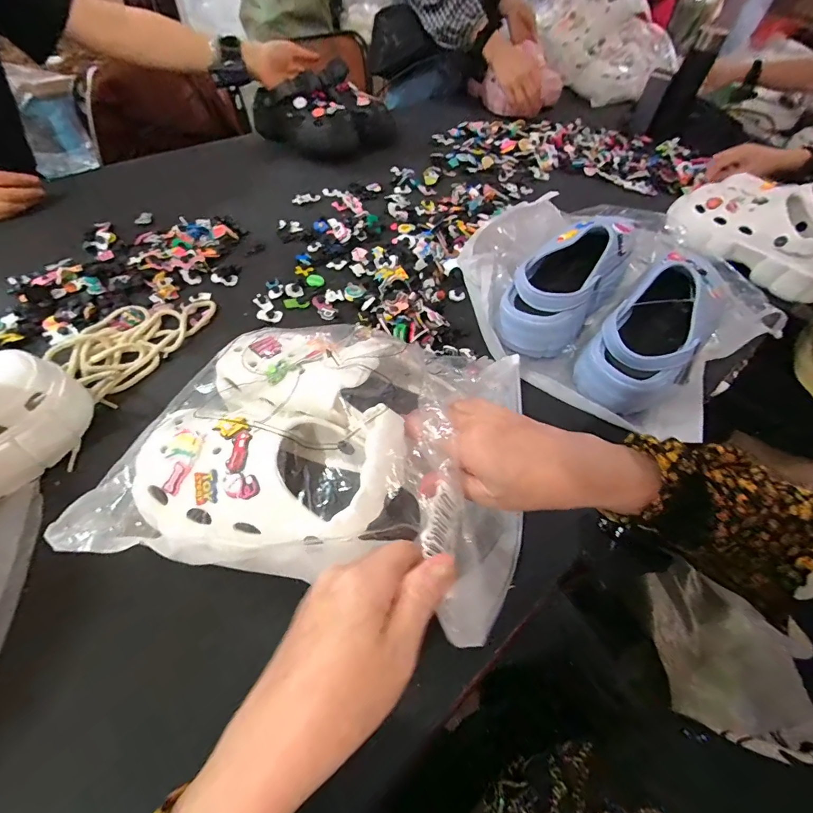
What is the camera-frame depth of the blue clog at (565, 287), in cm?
51.0
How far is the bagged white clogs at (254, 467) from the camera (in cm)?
32.3
